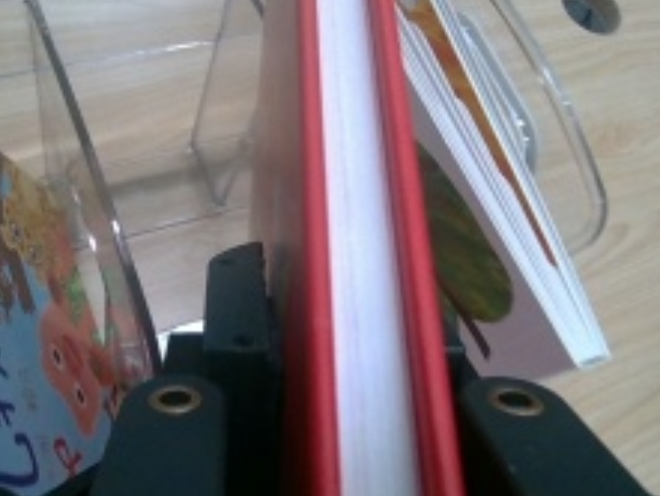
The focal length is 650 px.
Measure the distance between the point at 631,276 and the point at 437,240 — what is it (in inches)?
8.79

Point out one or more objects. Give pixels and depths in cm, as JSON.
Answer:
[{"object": "white-edged book", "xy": [503, 246], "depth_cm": 23.1}]

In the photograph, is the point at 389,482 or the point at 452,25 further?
the point at 452,25

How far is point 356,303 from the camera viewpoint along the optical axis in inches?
3.07

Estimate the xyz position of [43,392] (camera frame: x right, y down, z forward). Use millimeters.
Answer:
(-93, 47, 199)

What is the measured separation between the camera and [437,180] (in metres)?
0.25

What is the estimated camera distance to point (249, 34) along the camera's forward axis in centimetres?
27.0

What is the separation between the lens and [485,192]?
0.23 m

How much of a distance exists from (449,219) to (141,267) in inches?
6.18

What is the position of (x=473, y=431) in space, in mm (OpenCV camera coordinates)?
(16, 21, 74)

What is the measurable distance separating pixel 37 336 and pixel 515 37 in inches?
7.97

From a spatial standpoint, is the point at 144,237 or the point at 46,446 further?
the point at 144,237

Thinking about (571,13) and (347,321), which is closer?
(347,321)

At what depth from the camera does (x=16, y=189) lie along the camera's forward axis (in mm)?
250

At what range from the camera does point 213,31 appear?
0.28 metres

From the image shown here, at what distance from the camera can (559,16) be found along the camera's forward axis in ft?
1.66

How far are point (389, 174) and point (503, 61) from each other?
189 millimetres

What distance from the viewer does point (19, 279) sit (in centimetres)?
21.7
